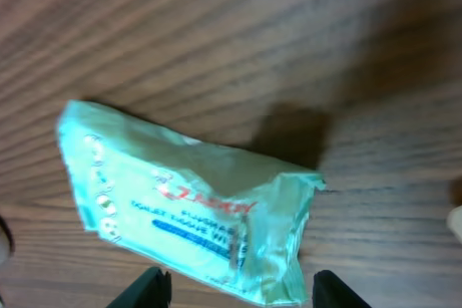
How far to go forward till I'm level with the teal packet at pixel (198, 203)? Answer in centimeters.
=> 3 cm
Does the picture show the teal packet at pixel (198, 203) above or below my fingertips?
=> above
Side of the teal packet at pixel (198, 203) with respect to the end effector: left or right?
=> left
